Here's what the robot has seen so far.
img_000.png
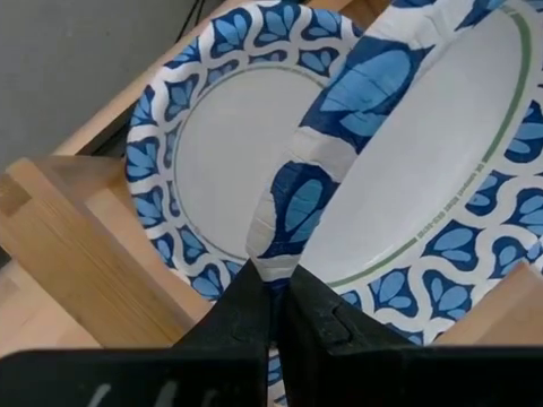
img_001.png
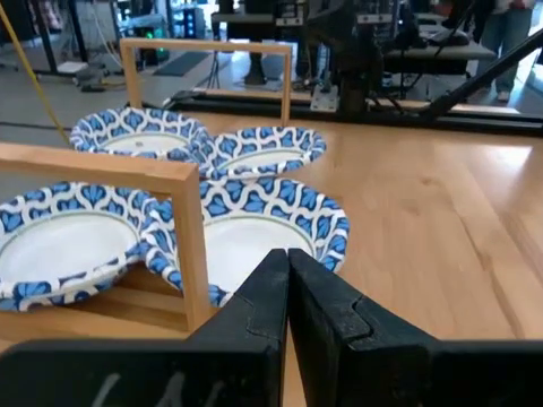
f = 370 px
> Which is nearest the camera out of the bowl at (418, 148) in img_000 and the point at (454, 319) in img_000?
bowl at (418, 148) in img_000
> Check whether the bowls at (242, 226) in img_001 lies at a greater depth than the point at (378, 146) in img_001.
No
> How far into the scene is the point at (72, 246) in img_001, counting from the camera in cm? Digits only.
35.6
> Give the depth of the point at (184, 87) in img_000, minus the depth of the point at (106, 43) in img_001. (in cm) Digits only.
-392.2
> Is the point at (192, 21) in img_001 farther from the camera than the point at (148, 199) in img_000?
Yes
